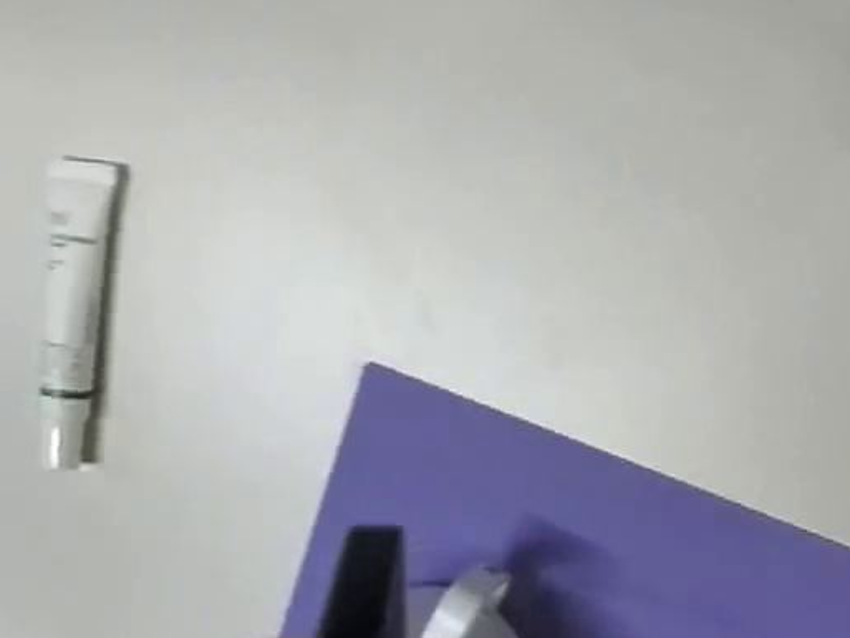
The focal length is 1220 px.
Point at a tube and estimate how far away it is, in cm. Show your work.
Location: (78, 178)
Endpoints: (48, 467), (87, 160)
Span in the image = √((87 − 48)² + (467 − 160)²) = 309 px
Actual span ≈ 14.6 cm
Depth = focal length × actual span ÷ span in the image = 1220 × 14.6 ÷ 309 = 57.6 cm
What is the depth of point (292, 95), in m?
0.536
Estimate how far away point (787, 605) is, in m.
0.511
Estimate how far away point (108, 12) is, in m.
0.551
